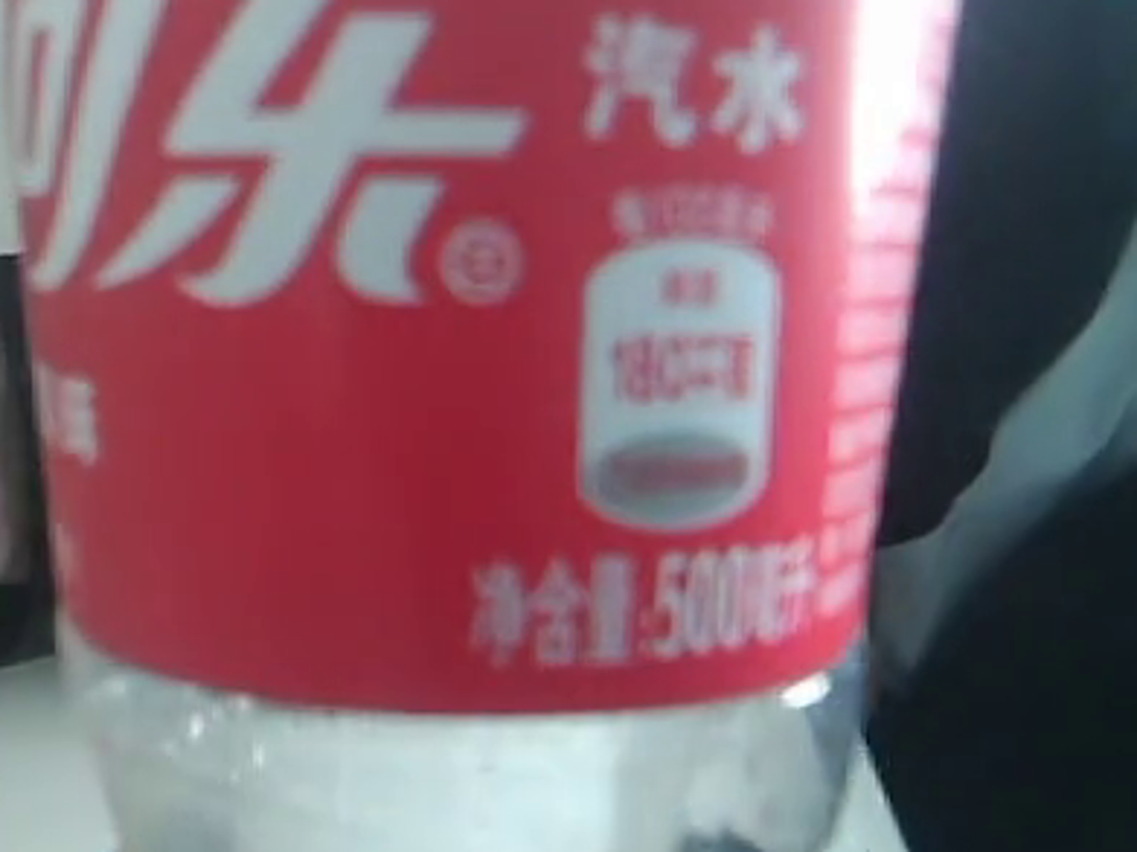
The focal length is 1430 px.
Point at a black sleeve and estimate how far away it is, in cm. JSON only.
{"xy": [1, 629], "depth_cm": 30.1}
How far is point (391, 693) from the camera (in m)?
0.067
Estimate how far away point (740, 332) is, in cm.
6.6
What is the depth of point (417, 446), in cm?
6.4
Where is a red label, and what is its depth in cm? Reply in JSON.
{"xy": [472, 251], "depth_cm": 6.3}
